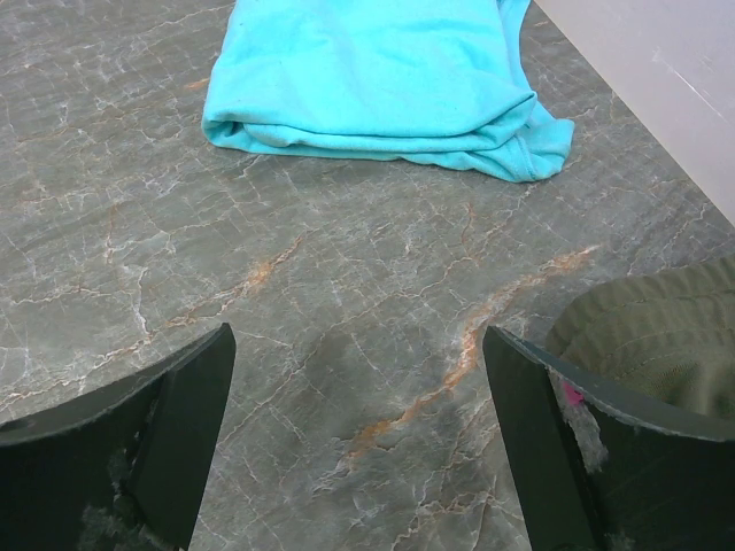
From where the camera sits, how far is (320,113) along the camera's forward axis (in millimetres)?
270

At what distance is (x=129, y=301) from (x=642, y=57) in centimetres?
37.8

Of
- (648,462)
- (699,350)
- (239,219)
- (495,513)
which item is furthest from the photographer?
(239,219)

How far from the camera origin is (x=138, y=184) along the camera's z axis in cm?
26.7

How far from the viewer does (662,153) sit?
0.28 metres

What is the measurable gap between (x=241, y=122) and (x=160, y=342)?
0.14m

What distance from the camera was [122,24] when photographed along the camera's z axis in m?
0.35

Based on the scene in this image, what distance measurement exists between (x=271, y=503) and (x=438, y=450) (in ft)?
0.24

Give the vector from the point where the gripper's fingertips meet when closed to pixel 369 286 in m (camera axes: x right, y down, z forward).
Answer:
(0.004, -0.016, 0.084)

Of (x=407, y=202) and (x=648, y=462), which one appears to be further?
(x=407, y=202)

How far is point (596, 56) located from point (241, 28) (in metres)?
0.27

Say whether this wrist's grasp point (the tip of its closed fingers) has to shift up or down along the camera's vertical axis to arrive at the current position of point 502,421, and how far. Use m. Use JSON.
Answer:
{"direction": "down", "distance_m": 0.023}

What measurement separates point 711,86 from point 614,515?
1.046 ft

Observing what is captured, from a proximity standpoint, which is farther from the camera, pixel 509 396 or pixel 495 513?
pixel 495 513

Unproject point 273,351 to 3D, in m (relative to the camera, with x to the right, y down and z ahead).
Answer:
(-0.044, 0.036, 0.214)

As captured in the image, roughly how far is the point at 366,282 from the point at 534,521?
142 millimetres

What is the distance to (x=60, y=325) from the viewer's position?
219 millimetres

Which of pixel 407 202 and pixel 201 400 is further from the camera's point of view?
pixel 407 202

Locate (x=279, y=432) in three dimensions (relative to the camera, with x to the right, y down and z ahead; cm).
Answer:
(-3.7, 6.8, 19.5)

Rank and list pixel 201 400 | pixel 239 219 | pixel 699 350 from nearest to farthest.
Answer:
1. pixel 201 400
2. pixel 699 350
3. pixel 239 219

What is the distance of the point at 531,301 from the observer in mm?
229

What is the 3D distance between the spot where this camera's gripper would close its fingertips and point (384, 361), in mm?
67

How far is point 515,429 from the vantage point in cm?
12.3

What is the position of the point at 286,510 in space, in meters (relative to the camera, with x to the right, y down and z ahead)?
(-0.032, 0.094, 0.179)

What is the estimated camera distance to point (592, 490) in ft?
0.27

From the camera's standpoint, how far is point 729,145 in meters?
0.28

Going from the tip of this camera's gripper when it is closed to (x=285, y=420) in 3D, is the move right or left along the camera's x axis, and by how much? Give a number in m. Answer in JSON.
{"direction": "left", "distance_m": 0.033}
